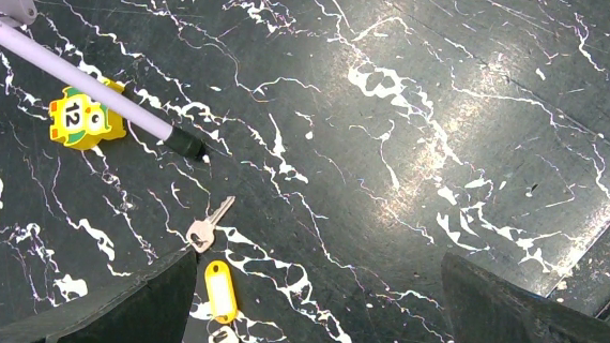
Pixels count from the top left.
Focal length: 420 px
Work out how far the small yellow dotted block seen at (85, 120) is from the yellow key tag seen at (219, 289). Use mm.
195 mm
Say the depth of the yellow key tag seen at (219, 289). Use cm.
32.6 cm
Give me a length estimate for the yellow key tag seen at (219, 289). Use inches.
2.0 in
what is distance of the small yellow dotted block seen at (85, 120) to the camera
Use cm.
36.6 cm
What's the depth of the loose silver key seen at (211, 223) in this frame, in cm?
33.8 cm
